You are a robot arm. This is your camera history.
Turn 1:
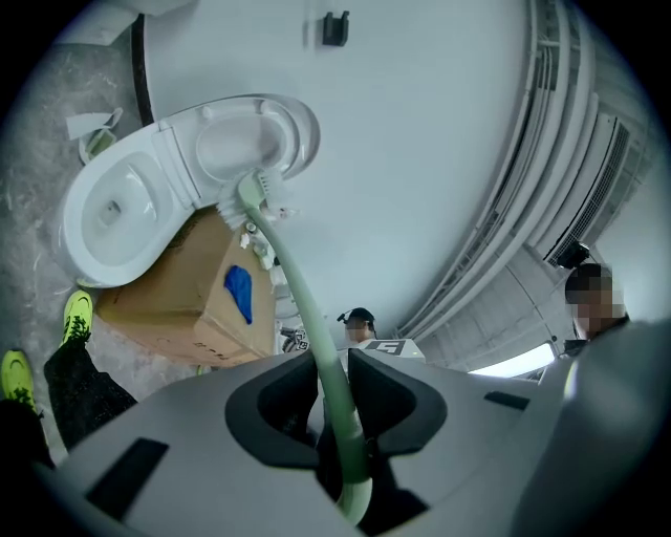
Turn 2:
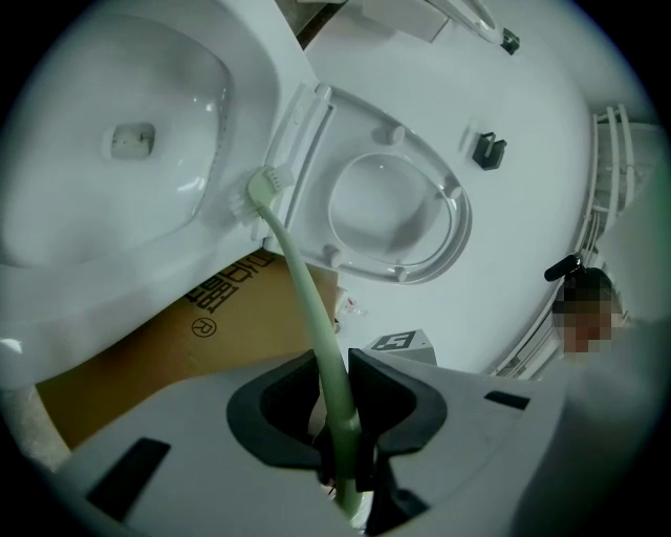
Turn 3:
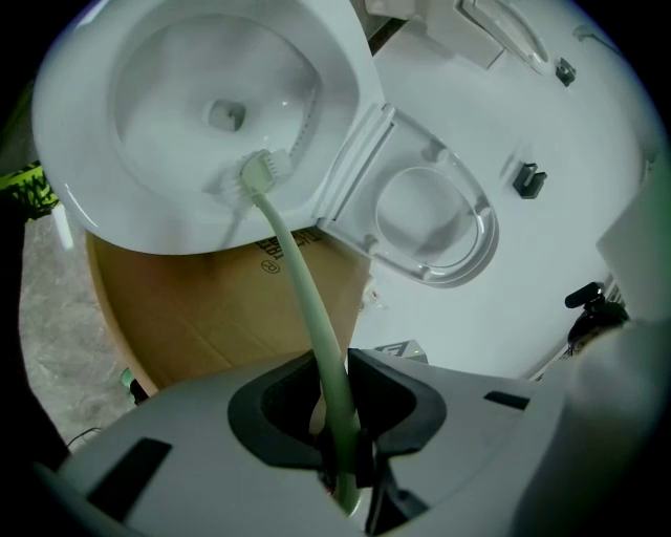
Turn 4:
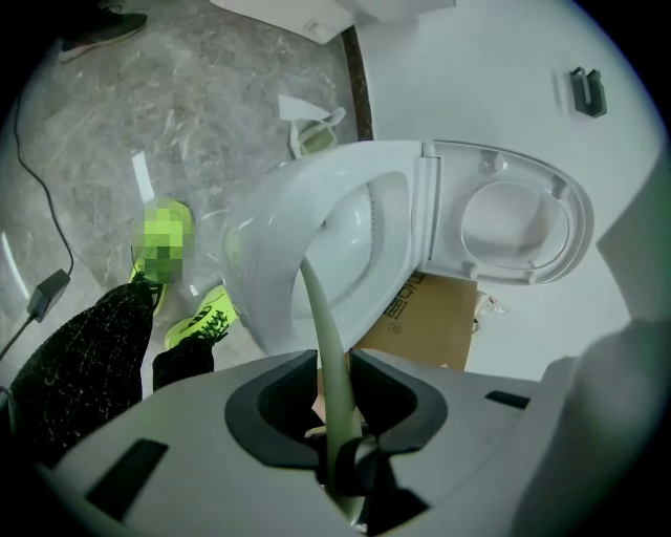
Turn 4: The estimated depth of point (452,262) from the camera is 43 centimetres.
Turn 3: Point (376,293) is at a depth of 74 centimetres.
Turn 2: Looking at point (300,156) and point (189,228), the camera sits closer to point (189,228).
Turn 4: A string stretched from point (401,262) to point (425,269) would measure 13 centimetres.
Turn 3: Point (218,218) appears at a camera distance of 17 centimetres.
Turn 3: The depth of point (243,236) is 23 centimetres.
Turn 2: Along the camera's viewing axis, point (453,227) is 36 centimetres out.
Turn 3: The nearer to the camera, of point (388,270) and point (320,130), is point (320,130).
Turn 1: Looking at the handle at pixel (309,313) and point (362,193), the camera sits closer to the handle at pixel (309,313).
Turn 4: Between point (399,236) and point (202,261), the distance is 59 centimetres.
